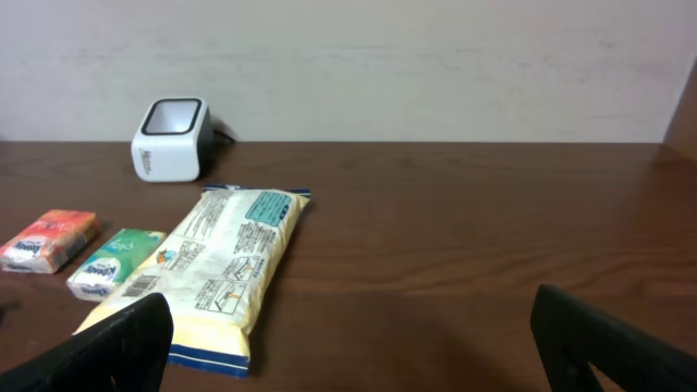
If a vertical line through the gripper splits the frame and I delete the piece holding the white barcode scanner, is it the right or left piece that gets deleted? left
If a marble started at the white barcode scanner and rolled straight toward the right edge of the photo, would it cross the photo's centre line? yes
